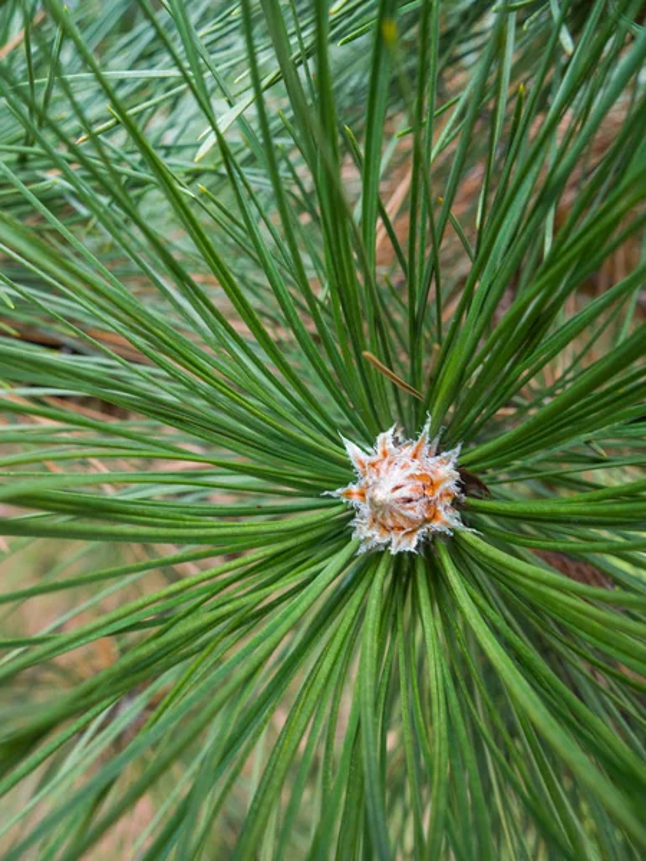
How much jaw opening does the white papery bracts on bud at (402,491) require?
About 19 millimeters, judging by the image.

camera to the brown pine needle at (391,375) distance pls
About 160 millimeters from the camera.

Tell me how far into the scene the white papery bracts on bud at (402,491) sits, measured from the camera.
The camera is 166 millimeters from the white papery bracts on bud at (402,491).

